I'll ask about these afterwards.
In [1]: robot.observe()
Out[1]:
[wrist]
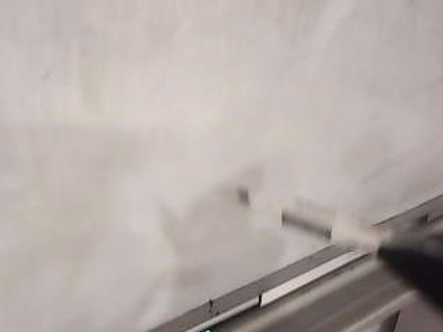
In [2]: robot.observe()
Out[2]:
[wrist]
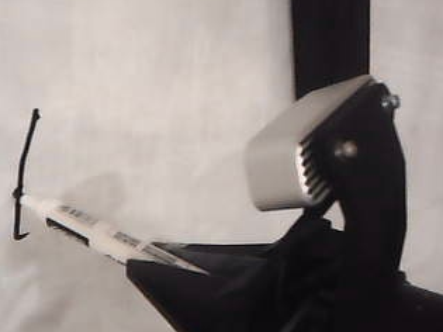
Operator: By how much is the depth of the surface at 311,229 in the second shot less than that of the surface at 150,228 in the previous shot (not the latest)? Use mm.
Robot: 168 millimeters
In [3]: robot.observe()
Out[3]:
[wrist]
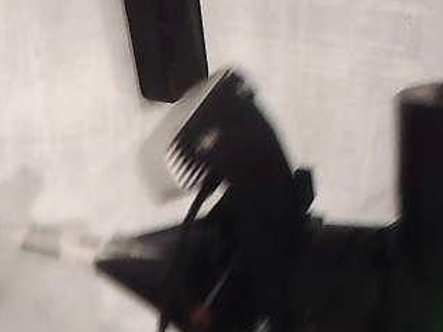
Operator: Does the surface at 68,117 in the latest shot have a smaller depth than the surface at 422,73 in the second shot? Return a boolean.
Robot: true
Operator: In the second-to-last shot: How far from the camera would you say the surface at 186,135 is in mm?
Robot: 409 millimeters
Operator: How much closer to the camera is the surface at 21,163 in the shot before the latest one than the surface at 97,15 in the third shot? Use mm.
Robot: 90 millimeters
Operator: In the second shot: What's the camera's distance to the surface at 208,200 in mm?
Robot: 441 millimeters
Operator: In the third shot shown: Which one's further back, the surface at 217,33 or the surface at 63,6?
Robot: the surface at 217,33
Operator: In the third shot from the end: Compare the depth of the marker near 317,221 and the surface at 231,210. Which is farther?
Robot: the surface at 231,210
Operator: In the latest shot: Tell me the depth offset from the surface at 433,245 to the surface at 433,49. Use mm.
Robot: 722 millimeters
